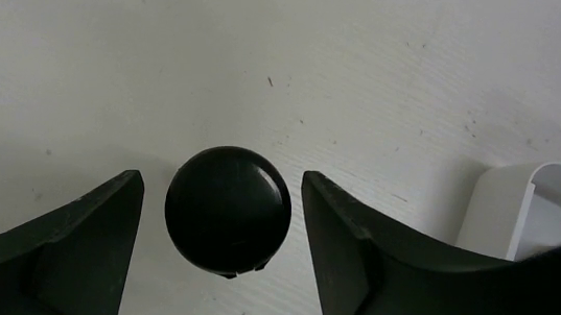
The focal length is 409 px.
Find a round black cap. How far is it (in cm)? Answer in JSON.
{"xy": [228, 211], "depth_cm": 12.8}
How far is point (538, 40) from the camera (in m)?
0.275
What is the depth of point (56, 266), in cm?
8.1
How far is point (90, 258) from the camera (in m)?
0.100
